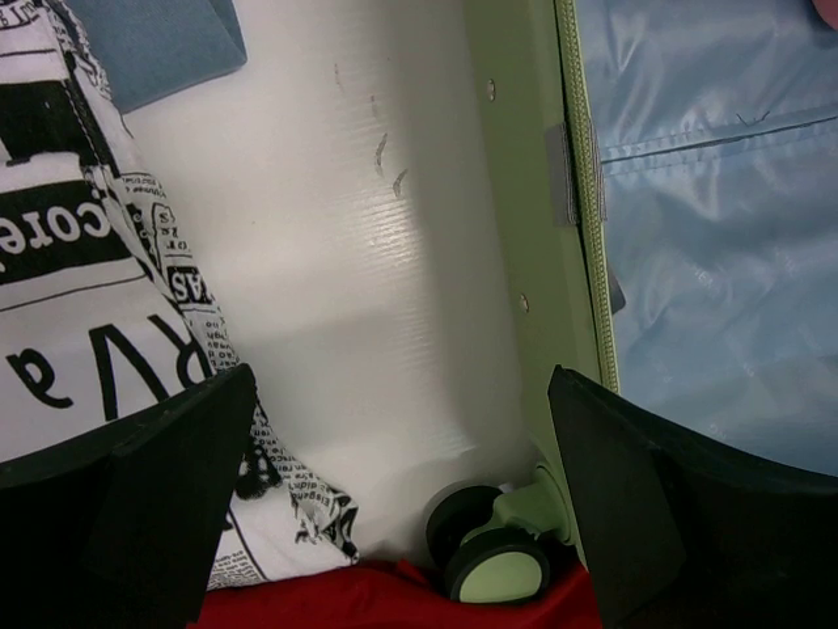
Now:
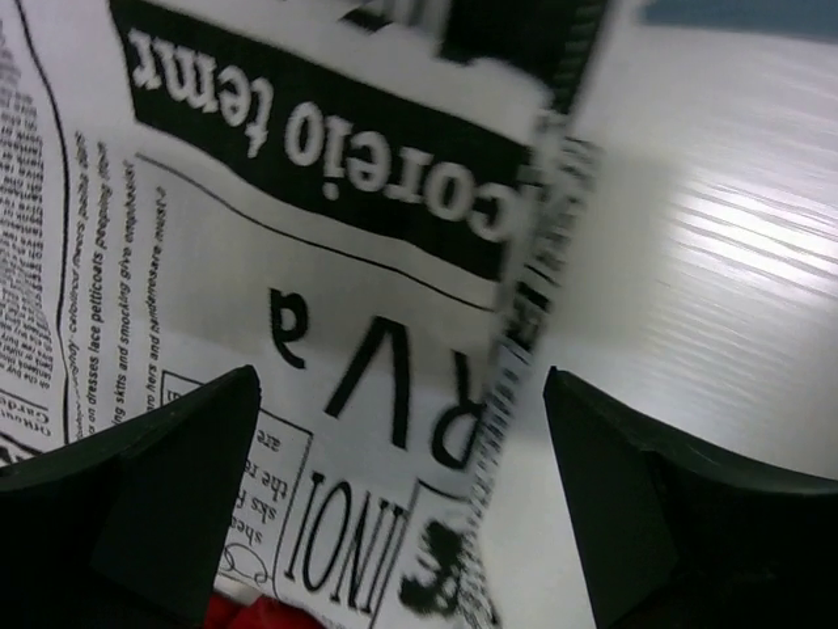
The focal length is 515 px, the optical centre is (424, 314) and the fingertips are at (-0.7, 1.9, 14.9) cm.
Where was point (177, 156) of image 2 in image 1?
out of view
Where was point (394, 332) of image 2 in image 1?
[108, 333]
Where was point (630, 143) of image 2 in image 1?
[174, 169]
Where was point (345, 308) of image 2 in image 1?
[66, 338]
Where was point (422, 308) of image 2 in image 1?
[110, 303]
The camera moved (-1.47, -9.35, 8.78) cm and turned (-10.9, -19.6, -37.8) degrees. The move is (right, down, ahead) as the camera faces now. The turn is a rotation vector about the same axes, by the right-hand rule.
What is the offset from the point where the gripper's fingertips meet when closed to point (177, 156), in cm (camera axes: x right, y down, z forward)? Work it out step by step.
Match in image 1: out of view, so can't triangulate
Depth by eye ≈ 13.3 cm
Right of the camera = (x - centre x) × depth / focal length = (177 - 424) × 13.3 / 515 = -6.4 cm
Down from the camera = (y - centre y) × depth / focal length = (156 - 314) × 13.3 / 515 = -4.1 cm
From the fingertips = (right, down, depth) - fingertips = (-6.4, -4.1, 13.3) - (-0.7, 1.9, 14.9) = (-5.7, -6.0, -1.6) cm
Would the fingertips close on that exact spot? no
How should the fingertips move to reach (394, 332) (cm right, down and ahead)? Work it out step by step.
Match in image 1: (108, 333)
Lens distortion: small
Corrected for the turn = (108, 333) rotated by (10.9, 19.6, 37.8) degrees = (375, 115)
Parallax in y = 115 - 332 = -217 px
Pixels from centre = 115 - 314 = -199 px
Depth = (focal length × move down - pixels from centre × move ahead) / parallax = (515 × (-9.35) - (-199) × 8.78) / (-217) = (-4815.25 - (-1747.22)) / (-217) = -3068.03 / (-217) = 14.1 cm
Right of the camera = (x - centre x) × depth / focal length = (394 - 424) × 14.1 / 515 = -0.8 cm
Down from the camera = (y - centre y) × depth / focal length = (332 - 314) × 14.1 / 515 = 0.5 cm
From the fingertips = (right, down, depth) - fingertips = (-0.8, 0.5, 14.1) - (-0.7, 1.9, 14.9) = (-0.1, -1.4, -0.8) cm
Would the fingertips close on that exact spot? maybe
